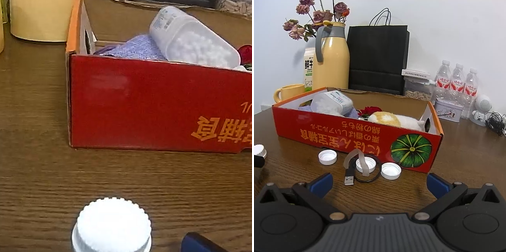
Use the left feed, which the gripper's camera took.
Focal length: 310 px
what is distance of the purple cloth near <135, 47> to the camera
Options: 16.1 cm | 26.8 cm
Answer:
26.8 cm
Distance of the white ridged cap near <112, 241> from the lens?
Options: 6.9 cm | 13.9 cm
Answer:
13.9 cm
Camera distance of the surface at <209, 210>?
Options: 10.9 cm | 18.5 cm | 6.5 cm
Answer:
18.5 cm
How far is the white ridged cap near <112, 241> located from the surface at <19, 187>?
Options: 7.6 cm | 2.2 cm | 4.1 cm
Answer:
7.6 cm
